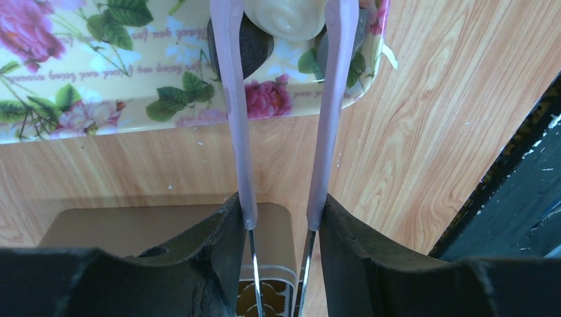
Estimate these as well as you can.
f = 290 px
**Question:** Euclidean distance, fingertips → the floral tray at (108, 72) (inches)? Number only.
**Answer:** 4.2

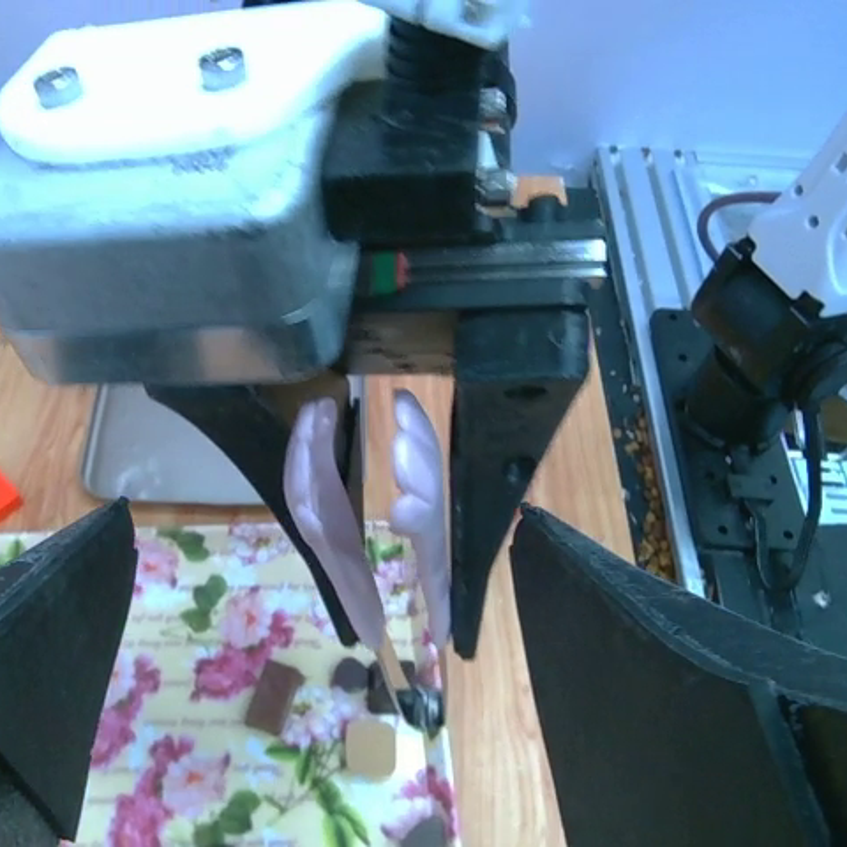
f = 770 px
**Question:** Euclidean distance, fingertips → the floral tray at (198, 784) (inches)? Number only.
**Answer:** 11.6

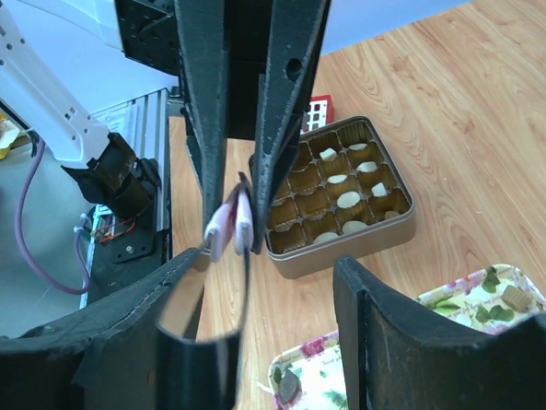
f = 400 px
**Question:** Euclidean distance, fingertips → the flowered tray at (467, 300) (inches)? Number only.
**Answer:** 14.0

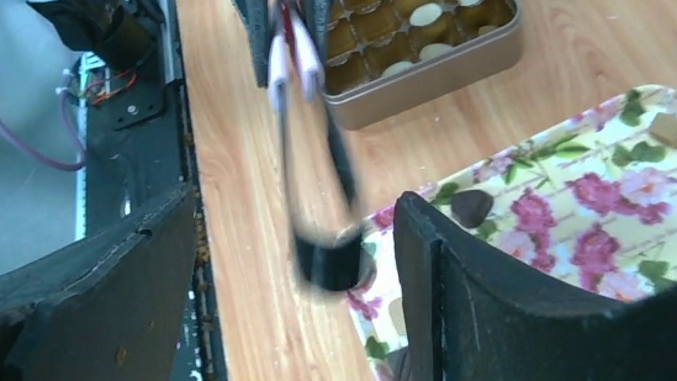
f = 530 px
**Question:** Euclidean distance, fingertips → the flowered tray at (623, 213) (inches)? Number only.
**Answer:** 13.0

